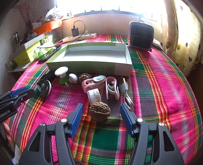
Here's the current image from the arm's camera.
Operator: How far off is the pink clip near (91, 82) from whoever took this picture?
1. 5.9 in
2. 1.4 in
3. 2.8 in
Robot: 1.
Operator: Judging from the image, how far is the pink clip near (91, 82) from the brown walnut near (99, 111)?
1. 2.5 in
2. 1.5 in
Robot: 1.
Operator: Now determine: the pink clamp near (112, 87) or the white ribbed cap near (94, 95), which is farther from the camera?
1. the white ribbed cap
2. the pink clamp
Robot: 2.
